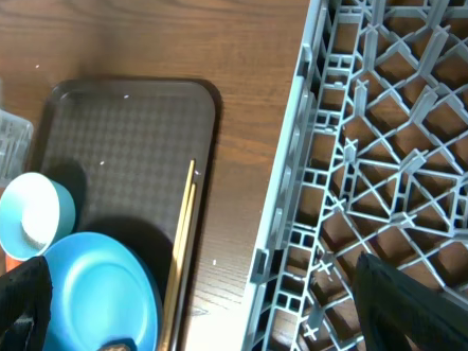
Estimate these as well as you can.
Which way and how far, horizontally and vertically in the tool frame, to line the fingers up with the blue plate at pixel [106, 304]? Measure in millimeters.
132 millimeters to the left, 290 millimeters down.
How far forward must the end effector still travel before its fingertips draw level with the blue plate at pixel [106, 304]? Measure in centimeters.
25.7 centimeters.
